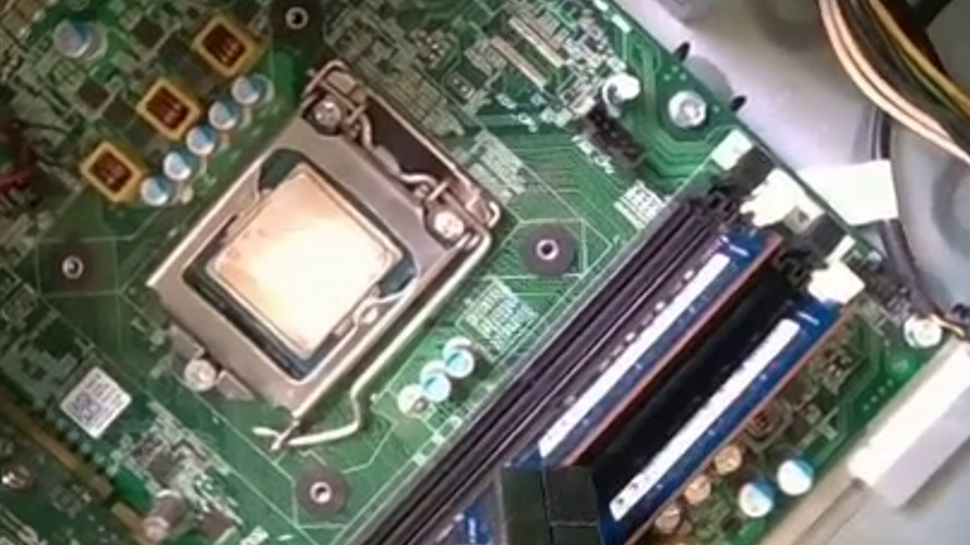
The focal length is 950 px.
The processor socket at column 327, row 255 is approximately 7 centimeters in width.
